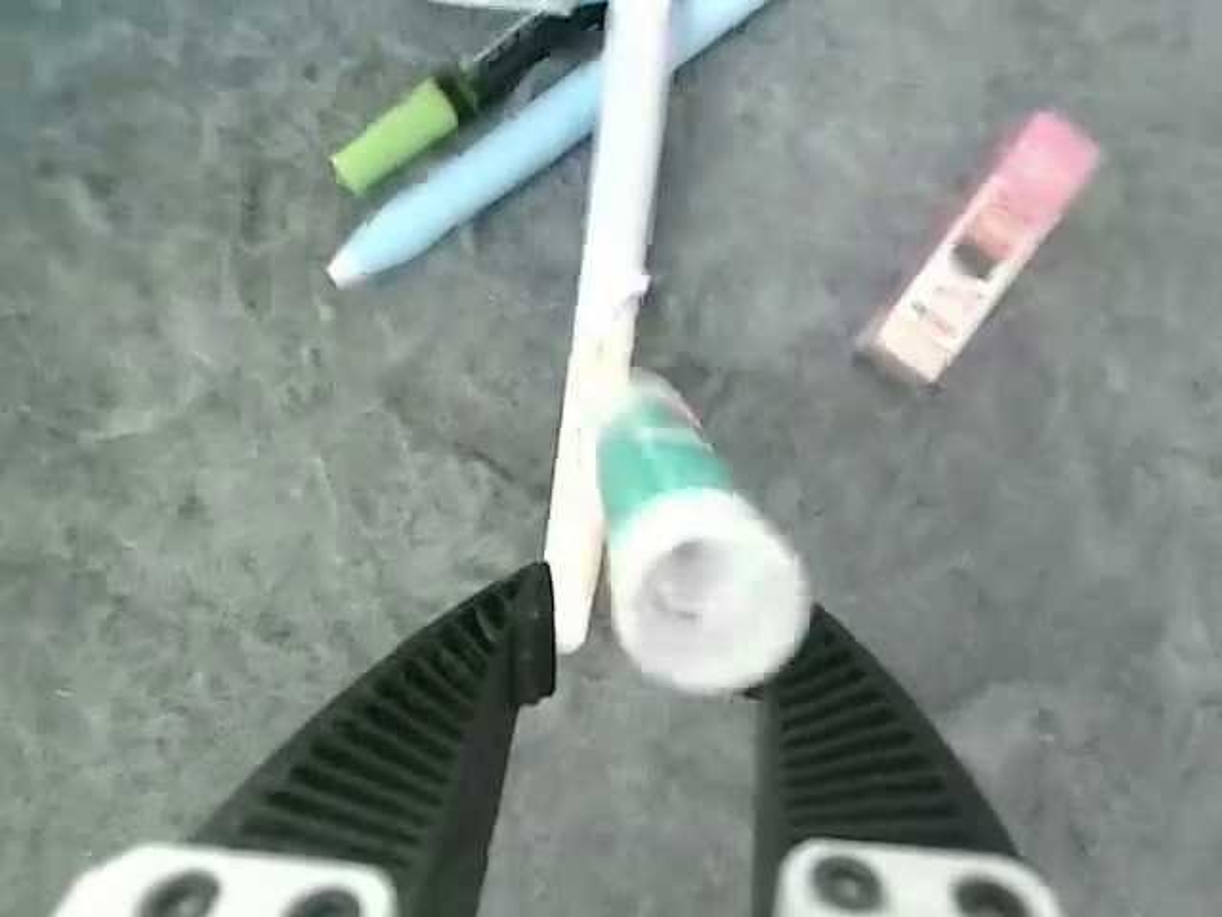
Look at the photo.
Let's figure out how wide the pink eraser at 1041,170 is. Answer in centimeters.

1.7 cm

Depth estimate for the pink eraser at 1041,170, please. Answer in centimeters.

18.2 cm

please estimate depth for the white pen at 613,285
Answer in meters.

0.170 m

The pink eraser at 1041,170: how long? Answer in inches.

2.5 in

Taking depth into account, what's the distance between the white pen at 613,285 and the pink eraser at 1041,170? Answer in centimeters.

9.4 cm

